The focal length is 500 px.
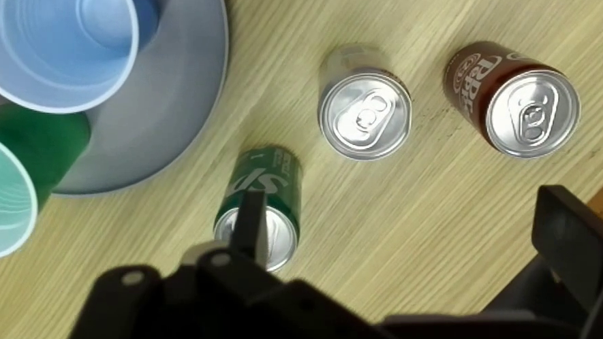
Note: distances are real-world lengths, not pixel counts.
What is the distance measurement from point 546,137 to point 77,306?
430 mm

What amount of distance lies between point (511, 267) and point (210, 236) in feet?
0.891

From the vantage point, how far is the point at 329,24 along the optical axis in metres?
0.375

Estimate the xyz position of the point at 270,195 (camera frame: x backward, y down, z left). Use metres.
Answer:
(-0.323, 0.017, 0.020)

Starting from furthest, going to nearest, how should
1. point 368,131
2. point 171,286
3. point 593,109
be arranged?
point 593,109, point 368,131, point 171,286

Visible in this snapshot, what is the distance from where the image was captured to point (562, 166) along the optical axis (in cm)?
41.2

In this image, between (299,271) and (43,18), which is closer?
(43,18)

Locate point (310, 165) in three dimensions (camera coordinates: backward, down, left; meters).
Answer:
(-0.419, -0.003, -0.007)

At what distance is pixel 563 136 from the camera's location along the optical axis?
29.2cm

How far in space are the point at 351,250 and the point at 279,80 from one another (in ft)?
0.545

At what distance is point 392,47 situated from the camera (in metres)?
0.380

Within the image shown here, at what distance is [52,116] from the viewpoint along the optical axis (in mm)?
355

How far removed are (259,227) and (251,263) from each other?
0.065 feet

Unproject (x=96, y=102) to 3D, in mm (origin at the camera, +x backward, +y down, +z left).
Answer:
(-269, -36, 110)

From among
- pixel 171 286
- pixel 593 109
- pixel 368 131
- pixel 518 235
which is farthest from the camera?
pixel 518 235

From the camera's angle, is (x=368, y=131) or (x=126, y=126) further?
(x=126, y=126)

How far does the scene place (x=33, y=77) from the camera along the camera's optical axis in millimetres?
283

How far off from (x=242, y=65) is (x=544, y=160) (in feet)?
0.849

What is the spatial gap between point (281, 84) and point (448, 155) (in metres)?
0.149

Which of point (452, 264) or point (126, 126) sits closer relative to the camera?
point (126, 126)

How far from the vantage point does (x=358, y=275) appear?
0.459 m

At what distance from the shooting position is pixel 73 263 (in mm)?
462

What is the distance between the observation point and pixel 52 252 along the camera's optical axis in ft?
1.502
